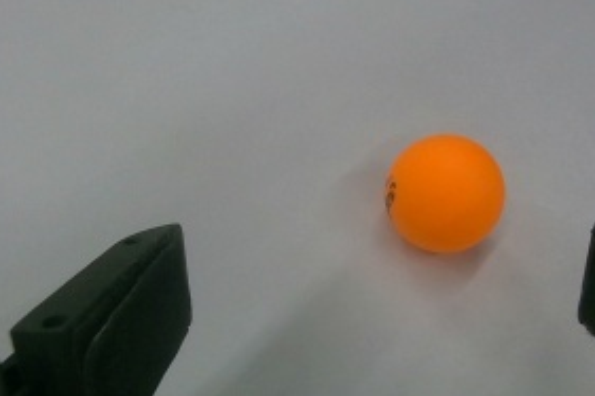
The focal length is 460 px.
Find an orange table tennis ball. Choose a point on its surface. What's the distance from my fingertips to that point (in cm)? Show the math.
Where the fingertips would meet: pixel (378, 246), depth ≈ 11.4 cm
Orange table tennis ball: pixel (445, 178), depth ≈ 14.1 cm
Ahead = object depth − fingertip depth = 14.1 − 11.4 = 2.7 cm
Right of the fingertips ≈ 2.3 cm
Down from the fingertips ≈ -1.9 cm
Total distance = √(ahead² + right² + down²) = √(2.7² + 2.3² + (-1.9)²) = 4.0 cm
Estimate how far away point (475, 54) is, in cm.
24.4
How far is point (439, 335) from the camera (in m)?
0.15
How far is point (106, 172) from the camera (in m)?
0.17
